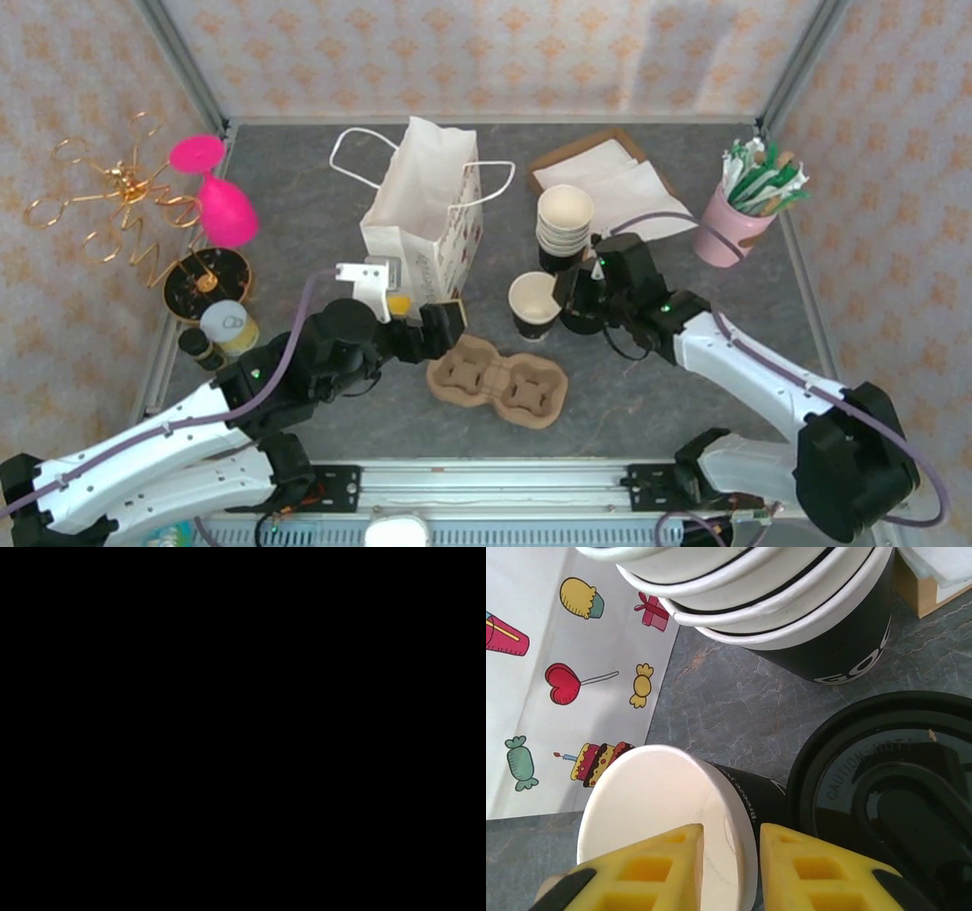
I need to center on the coffee cup at x=646, y=798. Shift left or right?
(a) left
(b) right
Answer: a
Tell me the sideways distance I'd have to cover to line up with the black lid at x=881, y=775.
(a) 4.8 cm right
(b) 4.8 cm left
Answer: a
In the end effector frame, what up/down move lines me up with the black lid at x=881, y=775?
Answer: 1.6 cm up.
How far in front of the end effector tip, along its axis, is the coffee cup at x=646, y=798?
(a) 4.5 cm
(b) 2.1 cm
Answer: a
